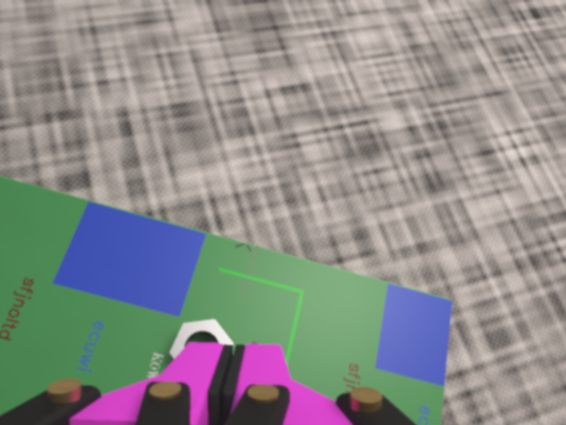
The arm's lateral step to align the jaws with the nut is 0.021 m left.
Seen from the gripper's frame, the fingertips reach point [124, 197] by moving 0.060 m left, 0.031 m up and 0.105 m forward.
From the look of it, the book is 0.161 m from the camera.
